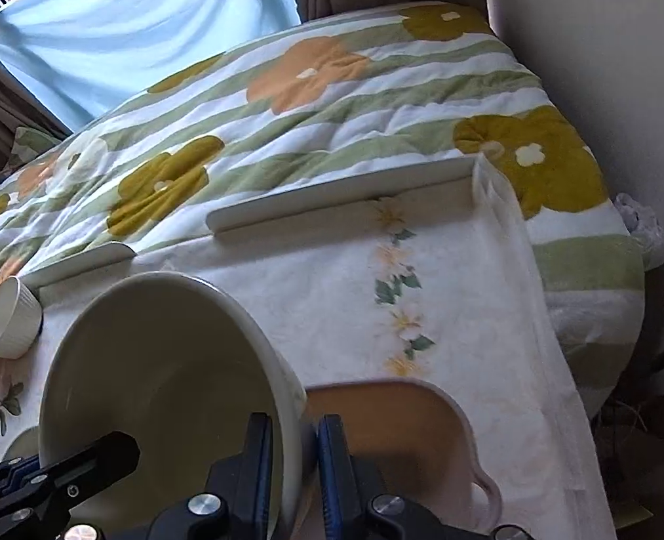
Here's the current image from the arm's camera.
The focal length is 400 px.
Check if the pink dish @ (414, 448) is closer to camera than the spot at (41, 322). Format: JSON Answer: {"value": true}
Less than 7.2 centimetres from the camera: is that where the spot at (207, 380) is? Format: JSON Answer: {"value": false}
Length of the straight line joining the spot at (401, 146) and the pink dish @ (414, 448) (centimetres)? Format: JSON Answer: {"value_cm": 52.0}
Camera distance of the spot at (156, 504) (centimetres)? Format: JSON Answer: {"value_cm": 13.0}
